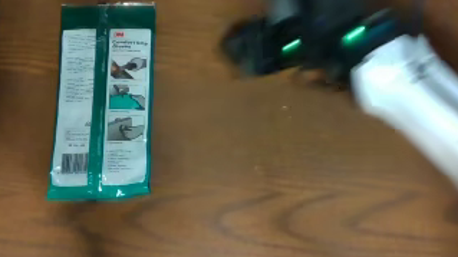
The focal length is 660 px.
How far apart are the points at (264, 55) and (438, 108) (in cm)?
27.8
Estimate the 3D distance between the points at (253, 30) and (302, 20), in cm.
8.4
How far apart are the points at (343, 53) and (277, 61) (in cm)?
16.6
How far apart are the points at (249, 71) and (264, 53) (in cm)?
3.4
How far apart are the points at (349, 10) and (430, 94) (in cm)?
15.7
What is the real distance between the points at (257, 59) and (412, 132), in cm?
24.6
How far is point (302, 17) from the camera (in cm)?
68.8
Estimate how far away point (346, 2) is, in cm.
66.6
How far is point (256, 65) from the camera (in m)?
0.76
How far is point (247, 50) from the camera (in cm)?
77.9
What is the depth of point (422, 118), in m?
0.54
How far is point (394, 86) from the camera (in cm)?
57.2
